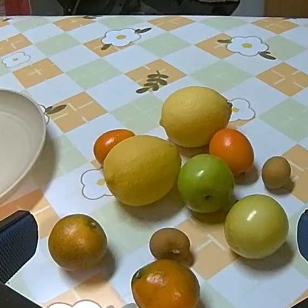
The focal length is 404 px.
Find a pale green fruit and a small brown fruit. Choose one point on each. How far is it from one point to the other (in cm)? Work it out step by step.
Pale green fruit: at (256, 226), depth ≈ 27.1 cm
Small brown fruit: at (169, 245), depth ≈ 28.2 cm
Gap in the image plane ≈ 6.4 cm
Depth gap = 28.2 − 27.1 = 1.1 cm
Total distance = √(gap in the image plane² + depth gap²) = √(6.4² + 1.1²) = 6.5 cm
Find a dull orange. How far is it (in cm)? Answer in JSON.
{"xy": [77, 241], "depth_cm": 27.5}
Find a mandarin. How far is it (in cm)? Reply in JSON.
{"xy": [166, 288], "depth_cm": 23.9}
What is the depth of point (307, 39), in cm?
54.7
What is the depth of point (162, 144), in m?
0.327
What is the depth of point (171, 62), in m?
0.514
